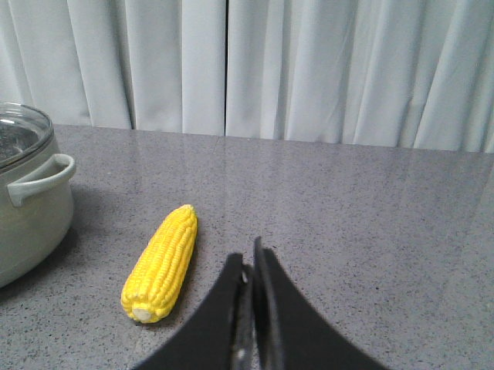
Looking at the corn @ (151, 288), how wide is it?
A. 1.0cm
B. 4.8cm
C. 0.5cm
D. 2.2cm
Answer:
B
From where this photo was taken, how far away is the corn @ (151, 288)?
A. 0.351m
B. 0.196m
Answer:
A
